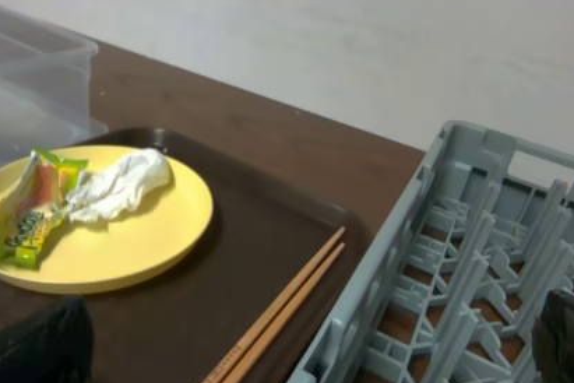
End to end, the white tissue spans about nine centimetres.
